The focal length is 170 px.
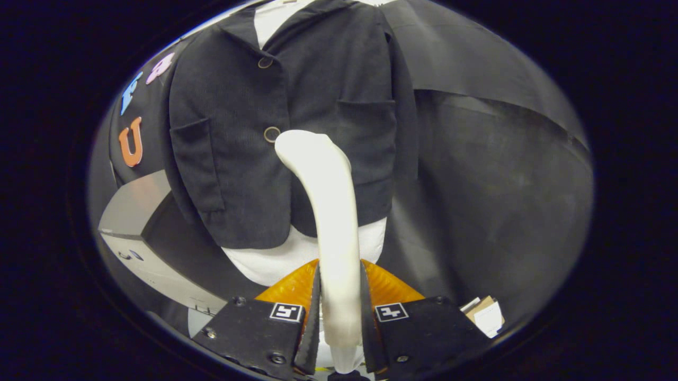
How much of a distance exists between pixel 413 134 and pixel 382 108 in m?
0.111

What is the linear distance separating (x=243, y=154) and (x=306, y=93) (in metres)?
0.126

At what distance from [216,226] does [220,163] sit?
12.8 centimetres

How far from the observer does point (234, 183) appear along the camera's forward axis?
0.209 m

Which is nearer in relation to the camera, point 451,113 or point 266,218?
point 266,218

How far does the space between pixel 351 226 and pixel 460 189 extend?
1.516 ft

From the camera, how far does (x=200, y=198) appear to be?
0.644 feet

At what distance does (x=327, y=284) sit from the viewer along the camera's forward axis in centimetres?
10.4

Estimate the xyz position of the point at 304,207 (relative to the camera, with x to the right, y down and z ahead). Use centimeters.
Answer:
(-6.0, 2.4, 25.9)

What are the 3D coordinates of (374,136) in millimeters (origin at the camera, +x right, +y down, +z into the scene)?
(45, -98, 237)

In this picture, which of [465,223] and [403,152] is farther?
[465,223]

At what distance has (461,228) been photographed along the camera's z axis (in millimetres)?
458

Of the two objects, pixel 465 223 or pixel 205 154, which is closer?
pixel 205 154

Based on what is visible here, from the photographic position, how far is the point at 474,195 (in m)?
0.382

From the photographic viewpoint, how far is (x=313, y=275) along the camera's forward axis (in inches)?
4.25

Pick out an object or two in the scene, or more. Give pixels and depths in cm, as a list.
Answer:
- garment steamer (331, 211): 12.4 cm
- dark corduroy jacket (275, 121): 18.7 cm
- white mannequin torso (286, 259): 29.5 cm

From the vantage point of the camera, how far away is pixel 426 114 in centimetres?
43.8

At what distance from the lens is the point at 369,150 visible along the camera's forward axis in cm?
24.6
